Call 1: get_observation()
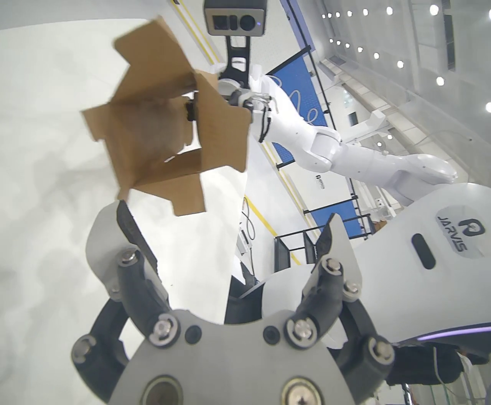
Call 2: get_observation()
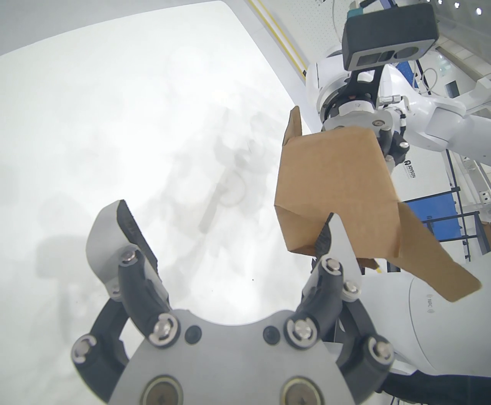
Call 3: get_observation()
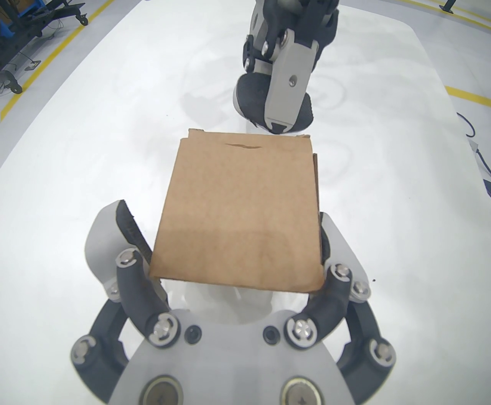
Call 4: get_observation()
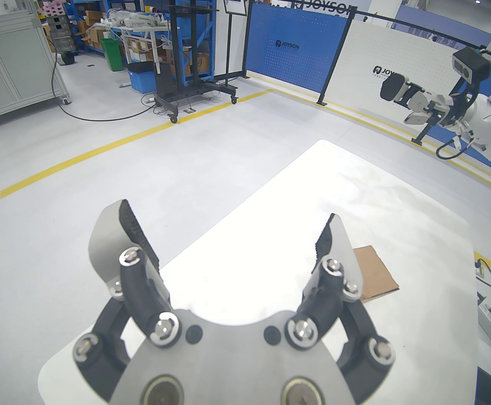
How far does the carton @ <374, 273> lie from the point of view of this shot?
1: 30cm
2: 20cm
1
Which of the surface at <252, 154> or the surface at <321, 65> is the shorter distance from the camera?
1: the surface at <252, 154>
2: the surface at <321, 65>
1
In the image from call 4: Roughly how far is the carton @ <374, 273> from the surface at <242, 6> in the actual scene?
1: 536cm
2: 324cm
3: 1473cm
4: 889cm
2
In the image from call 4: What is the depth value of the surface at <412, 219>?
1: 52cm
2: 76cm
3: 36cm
1
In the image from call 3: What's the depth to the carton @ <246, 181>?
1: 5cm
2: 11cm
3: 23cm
2
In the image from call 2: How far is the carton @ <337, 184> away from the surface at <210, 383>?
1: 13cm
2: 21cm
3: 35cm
1
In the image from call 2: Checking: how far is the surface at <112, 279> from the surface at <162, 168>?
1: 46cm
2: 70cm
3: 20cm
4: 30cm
3
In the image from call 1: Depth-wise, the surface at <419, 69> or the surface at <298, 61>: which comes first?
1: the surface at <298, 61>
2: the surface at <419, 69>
1
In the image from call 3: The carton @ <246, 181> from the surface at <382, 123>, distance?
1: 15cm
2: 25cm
2
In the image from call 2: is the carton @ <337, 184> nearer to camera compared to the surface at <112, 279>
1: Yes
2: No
2
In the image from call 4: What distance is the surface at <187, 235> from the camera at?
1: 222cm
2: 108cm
2
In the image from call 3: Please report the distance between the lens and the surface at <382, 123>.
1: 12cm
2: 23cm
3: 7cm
2
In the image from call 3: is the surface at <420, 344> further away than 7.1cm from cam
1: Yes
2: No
1
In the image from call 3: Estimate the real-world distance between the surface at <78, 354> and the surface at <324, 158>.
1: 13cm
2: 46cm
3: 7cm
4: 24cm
4
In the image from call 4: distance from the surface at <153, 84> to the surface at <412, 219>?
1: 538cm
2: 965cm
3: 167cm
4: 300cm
4
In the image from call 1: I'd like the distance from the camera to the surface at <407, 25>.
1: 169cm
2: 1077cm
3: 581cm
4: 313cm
4
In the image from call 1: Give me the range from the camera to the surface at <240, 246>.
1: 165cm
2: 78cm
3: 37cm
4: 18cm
1
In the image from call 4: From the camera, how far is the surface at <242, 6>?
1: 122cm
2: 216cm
2
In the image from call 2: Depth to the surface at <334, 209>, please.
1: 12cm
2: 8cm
1
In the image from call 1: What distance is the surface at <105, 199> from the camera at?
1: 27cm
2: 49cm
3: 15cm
1
